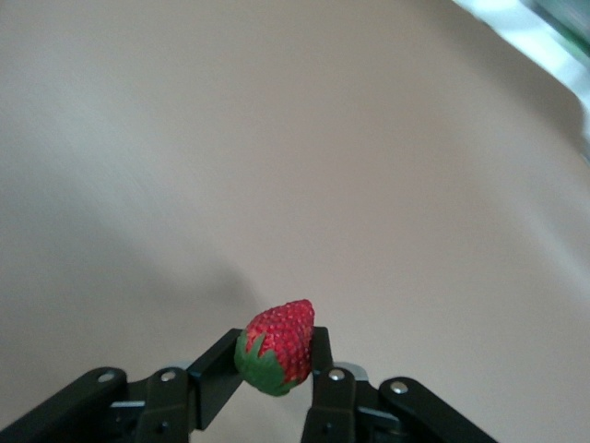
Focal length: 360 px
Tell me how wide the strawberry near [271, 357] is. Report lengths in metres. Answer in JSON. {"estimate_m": 0.027}
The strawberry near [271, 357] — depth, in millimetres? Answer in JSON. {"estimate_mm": 125}
